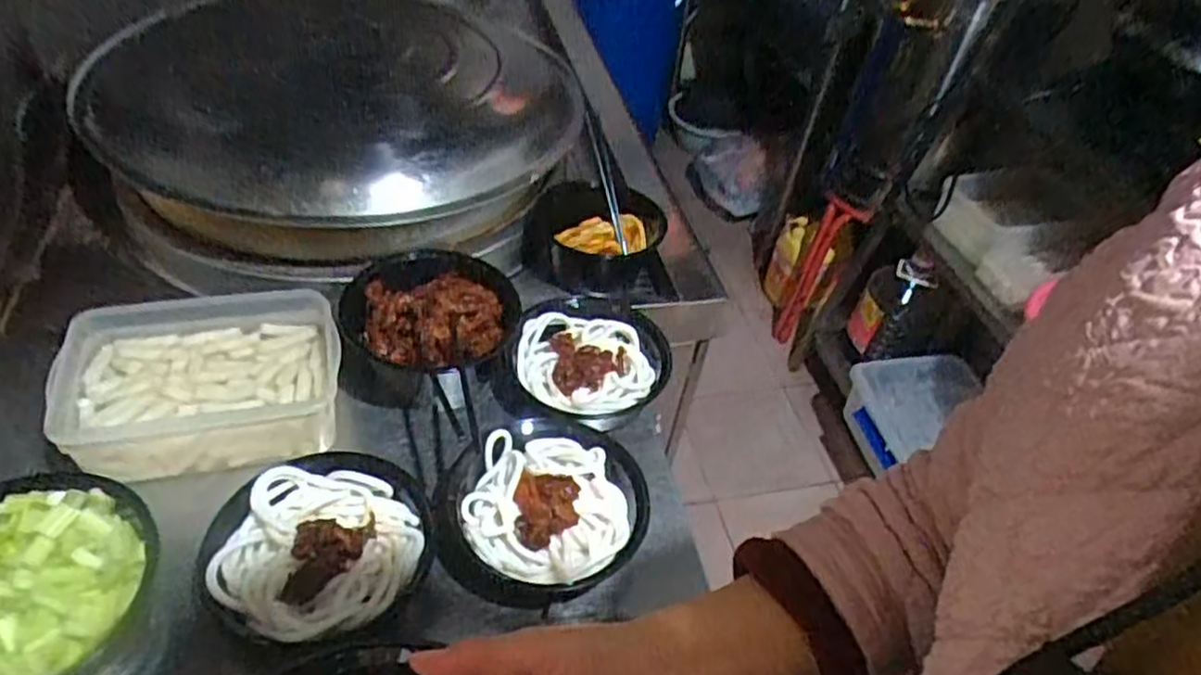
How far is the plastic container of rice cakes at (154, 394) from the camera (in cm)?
68.3
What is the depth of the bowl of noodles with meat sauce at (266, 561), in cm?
59.2
